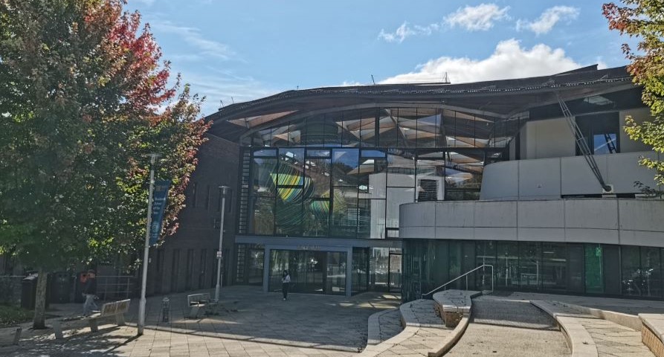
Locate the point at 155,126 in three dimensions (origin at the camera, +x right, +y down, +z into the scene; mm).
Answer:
(-6231, -1828, 17709)

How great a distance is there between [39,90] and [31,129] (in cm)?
137

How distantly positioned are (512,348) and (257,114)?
78.1 feet

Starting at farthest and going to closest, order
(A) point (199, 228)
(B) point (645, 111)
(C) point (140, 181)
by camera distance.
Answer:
(A) point (199, 228), (B) point (645, 111), (C) point (140, 181)

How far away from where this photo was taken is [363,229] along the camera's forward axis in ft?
103

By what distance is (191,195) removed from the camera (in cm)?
2976

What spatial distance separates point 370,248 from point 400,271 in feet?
8.60

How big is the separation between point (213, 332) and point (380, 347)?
7059 millimetres

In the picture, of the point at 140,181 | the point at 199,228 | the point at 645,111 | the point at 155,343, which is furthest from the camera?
the point at 199,228

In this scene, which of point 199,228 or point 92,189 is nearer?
point 92,189

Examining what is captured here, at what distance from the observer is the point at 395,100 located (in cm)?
2857

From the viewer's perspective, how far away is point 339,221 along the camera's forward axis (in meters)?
31.5

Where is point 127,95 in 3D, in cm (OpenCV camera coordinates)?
(-669, -271, 1639)

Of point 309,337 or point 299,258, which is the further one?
point 299,258

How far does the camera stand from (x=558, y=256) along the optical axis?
65.2 feet

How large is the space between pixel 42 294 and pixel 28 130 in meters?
5.25

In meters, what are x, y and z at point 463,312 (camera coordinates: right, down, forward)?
(3.52, 3.59, 13.41)

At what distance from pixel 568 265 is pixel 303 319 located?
34.9 feet

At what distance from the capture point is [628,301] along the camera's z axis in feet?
57.6

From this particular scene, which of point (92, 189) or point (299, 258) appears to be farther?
point (299, 258)

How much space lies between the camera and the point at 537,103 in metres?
25.1

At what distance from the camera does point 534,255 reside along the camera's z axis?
66.4ft

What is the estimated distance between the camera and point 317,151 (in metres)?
32.8
